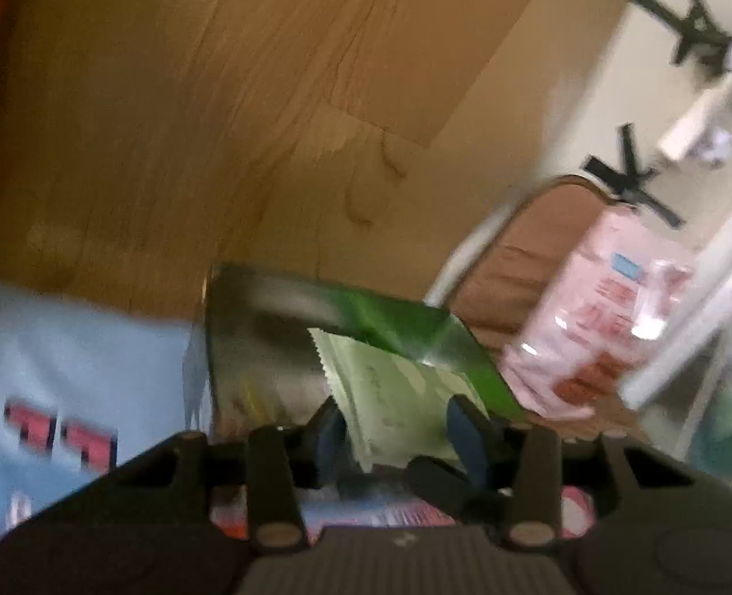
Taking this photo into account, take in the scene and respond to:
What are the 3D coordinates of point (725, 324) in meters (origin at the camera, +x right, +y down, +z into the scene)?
(0.553, 0.039, 0.490)

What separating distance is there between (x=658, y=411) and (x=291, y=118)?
69.1cm

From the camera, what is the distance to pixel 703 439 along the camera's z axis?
0.487 m

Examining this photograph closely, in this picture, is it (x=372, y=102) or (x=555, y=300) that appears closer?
(x=372, y=102)

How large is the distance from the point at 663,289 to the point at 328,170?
14.22 inches

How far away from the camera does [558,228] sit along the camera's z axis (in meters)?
0.380

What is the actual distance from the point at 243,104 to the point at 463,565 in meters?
0.276

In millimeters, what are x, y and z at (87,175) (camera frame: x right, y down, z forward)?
(-200, -87, 249)

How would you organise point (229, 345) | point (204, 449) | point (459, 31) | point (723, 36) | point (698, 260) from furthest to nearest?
point (698, 260), point (723, 36), point (459, 31), point (229, 345), point (204, 449)

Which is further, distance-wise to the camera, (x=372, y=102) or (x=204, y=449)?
(x=372, y=102)

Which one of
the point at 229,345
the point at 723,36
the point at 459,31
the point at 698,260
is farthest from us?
the point at 698,260

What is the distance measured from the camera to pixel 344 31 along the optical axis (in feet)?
0.755

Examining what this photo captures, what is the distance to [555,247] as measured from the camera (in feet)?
1.284

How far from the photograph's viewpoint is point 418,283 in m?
0.409

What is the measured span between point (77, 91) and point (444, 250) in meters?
0.332

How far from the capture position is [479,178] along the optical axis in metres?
0.327

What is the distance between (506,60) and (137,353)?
326 millimetres

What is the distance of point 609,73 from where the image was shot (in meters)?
0.296

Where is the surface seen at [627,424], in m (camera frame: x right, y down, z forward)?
(0.362, 0.178, 0.498)

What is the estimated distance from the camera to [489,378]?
0.961 feet

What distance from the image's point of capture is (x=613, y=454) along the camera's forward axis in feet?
0.248

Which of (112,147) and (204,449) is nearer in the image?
(204,449)

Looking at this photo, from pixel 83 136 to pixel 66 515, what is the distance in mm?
268
